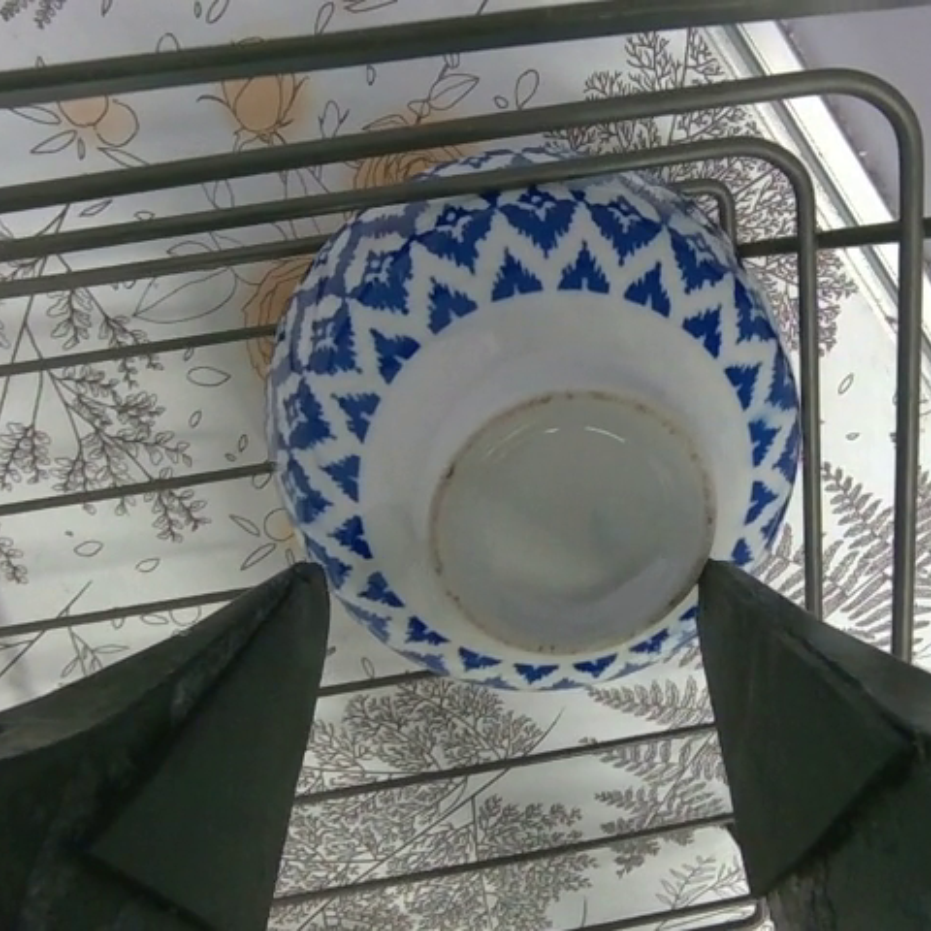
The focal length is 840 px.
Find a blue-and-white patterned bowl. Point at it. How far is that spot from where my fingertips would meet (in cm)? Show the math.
Where the fingertips would meet: pixel (509, 578), depth ≈ 14.9 cm
Blue-and-white patterned bowl: pixel (532, 392), depth ≈ 12.8 cm
Forward = object depth - fingertip depth = 12.8 - 14.9 = -2.1 cm
Right of the fingertips ≈ 0.4 cm
Down from the fingertips ≈ -3.1 cm
Straight-line distance = √(forward² + right² + down²) = √((-2.1)² + 0.4² + (-3.1)²) = 3.8 cm
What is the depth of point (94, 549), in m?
0.215
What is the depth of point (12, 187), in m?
0.186
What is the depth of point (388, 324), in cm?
13.6
